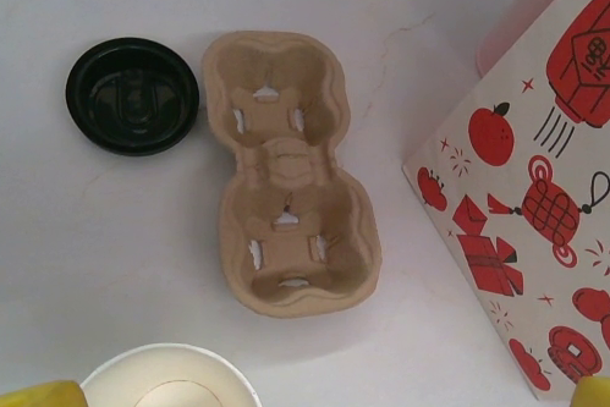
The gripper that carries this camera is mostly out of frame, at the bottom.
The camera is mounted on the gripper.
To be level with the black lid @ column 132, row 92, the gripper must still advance 30 centimeters.
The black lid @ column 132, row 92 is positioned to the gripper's left.
